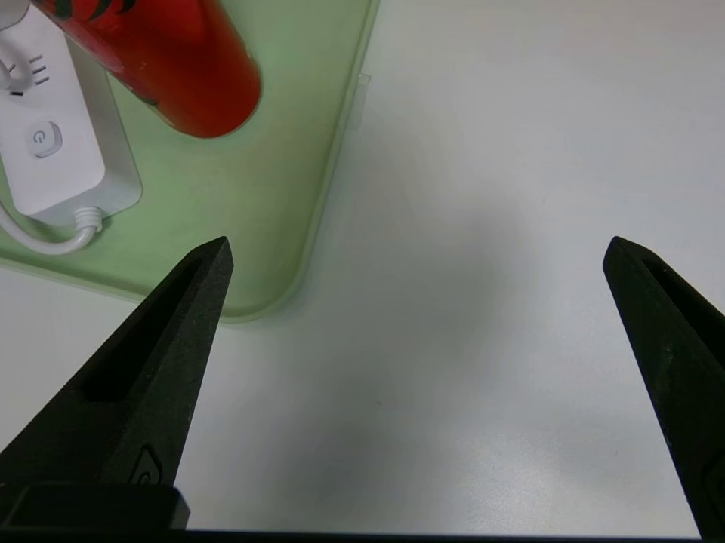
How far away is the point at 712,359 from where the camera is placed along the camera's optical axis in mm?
74

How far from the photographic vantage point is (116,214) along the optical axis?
257mm

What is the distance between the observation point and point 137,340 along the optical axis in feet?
0.28

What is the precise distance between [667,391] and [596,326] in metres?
0.14

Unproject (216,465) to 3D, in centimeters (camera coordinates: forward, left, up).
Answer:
(23.2, 6.9, -9.2)

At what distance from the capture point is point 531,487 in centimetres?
21.1

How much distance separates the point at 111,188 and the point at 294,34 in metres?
0.12

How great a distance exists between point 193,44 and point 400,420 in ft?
0.59

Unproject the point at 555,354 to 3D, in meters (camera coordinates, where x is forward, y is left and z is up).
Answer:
(0.218, -0.087, -0.038)

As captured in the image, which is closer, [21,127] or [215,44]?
[215,44]

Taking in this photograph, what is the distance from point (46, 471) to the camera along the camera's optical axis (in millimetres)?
61

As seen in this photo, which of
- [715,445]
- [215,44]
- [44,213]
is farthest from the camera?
[44,213]

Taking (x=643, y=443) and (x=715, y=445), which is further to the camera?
(x=643, y=443)

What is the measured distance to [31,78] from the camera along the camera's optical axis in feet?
0.79

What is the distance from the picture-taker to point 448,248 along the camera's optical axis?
0.23 m

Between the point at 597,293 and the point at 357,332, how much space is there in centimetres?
11.2

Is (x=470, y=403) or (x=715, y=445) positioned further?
(x=470, y=403)

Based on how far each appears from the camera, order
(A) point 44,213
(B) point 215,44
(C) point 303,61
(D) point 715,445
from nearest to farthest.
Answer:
(D) point 715,445 → (B) point 215,44 → (A) point 44,213 → (C) point 303,61

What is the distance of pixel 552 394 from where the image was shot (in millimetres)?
216

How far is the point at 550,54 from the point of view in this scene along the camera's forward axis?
24.1 centimetres

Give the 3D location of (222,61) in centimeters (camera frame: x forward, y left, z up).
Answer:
(21.4, 6.1, 9.1)

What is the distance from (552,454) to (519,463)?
0.01m

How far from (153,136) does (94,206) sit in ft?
0.16
